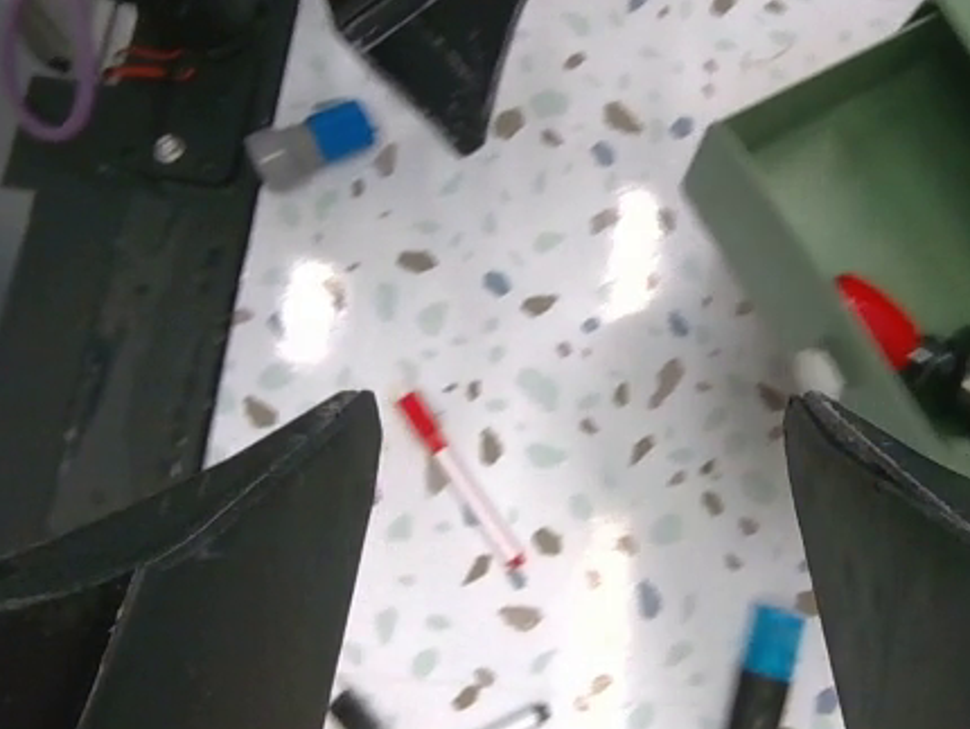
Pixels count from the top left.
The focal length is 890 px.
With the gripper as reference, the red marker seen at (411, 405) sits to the left.
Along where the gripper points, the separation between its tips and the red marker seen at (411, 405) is 17 centimetres.
